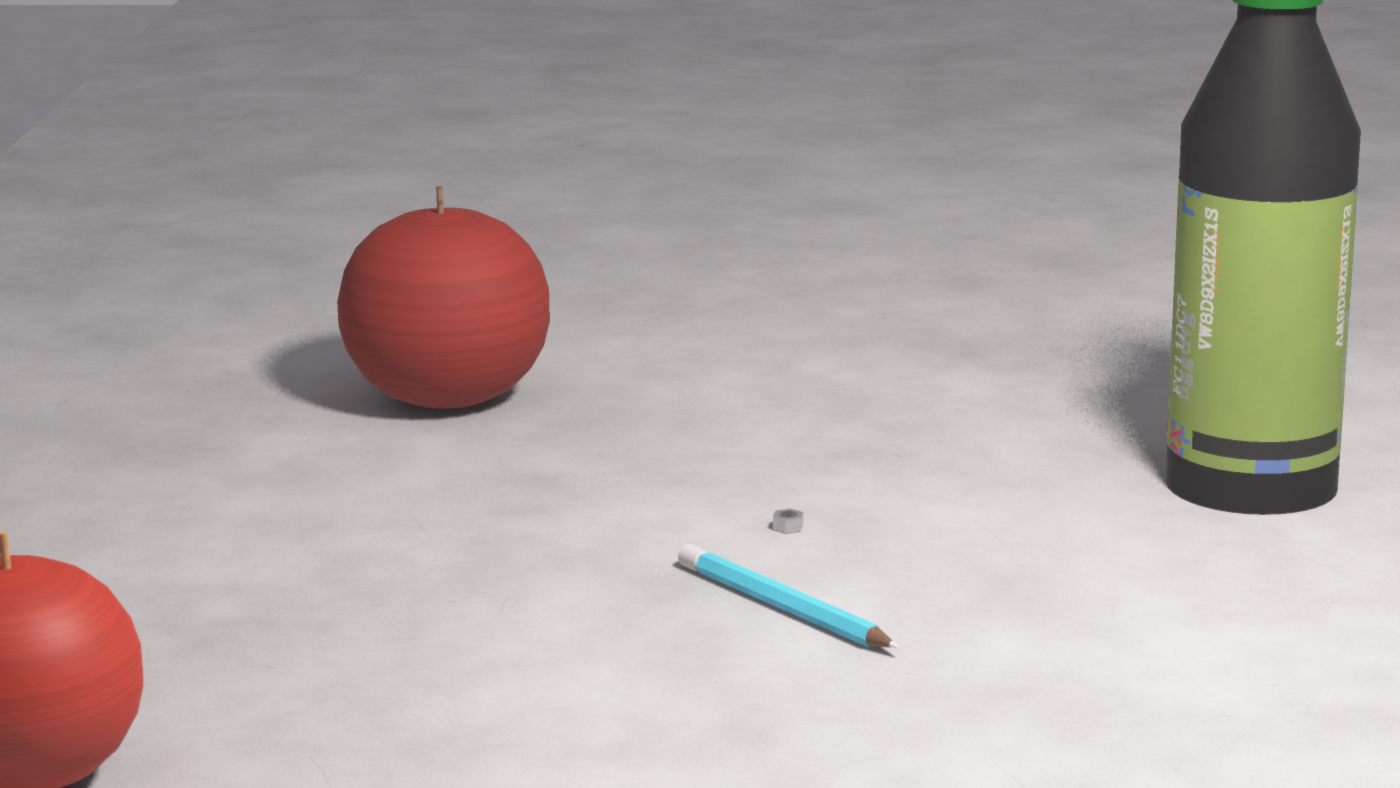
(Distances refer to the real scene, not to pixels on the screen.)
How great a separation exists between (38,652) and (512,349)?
34.1 centimetres

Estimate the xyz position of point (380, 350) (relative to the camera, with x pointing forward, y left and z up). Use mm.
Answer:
(1070, 118, 16)

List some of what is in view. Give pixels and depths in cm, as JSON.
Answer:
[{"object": "nut", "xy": [788, 521], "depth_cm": 97.3}]

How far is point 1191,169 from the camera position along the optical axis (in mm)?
969

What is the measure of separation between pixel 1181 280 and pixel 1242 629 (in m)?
0.144

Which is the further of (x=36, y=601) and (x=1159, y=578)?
(x=1159, y=578)

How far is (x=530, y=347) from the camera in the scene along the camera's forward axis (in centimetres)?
108.5

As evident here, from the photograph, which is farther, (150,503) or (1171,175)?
(1171,175)

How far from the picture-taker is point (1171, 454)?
1007 mm

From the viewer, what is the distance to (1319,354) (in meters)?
0.974

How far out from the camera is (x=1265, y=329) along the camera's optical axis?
966 millimetres

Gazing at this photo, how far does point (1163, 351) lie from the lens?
3.811ft

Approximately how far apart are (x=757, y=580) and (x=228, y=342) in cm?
35.1

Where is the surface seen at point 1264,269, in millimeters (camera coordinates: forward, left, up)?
(960, -188, 41)

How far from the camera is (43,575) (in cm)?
78.0

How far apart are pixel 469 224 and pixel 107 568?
0.207 metres

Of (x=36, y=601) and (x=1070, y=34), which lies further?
(x=1070, y=34)

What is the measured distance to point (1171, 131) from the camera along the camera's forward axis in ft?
4.989
